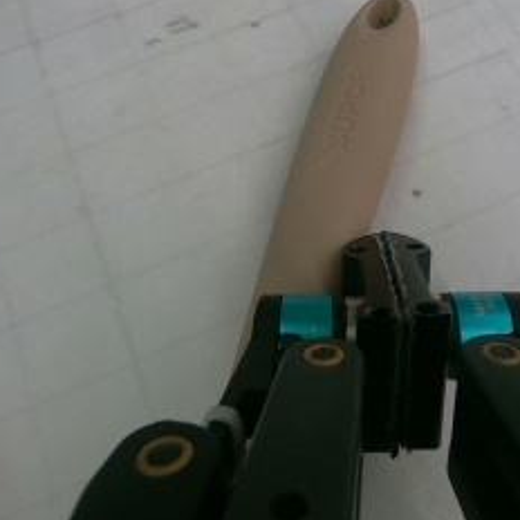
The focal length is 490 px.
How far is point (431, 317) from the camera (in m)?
0.071
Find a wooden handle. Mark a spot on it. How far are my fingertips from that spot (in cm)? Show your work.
Where the fingertips would meet: at (369, 287), depth ≈ 11.2 cm
Wooden handle: at (344, 160), depth ≈ 10.1 cm
Forward = object depth - fingertip depth = 10.1 - 11.2 = -1.1 cm
Right of the fingertips ≈ -0.6 cm
Down from the fingertips ≈ -2.7 cm
Total distance = sqrt(forward^2 + right^2 + down^2) = sqrt((-1.1)^2 + (-0.6)^2 + (-2.7)^2) = 3.0 cm
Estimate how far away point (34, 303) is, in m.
0.113
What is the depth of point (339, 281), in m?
0.093
